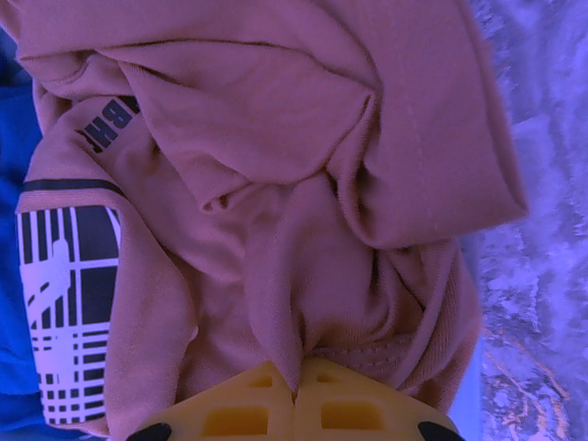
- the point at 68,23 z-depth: 10.2 cm
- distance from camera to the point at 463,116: 8.2 cm
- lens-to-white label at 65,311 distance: 10.4 cm
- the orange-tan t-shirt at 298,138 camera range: 9.7 cm
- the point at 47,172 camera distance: 10.6 cm
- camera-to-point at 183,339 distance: 10.7 cm
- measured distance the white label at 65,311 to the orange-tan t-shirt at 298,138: 7.7 cm
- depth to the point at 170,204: 11.1 cm
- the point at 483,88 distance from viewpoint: 8.2 cm
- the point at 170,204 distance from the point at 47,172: 3.4 cm
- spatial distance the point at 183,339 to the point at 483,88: 9.4 cm
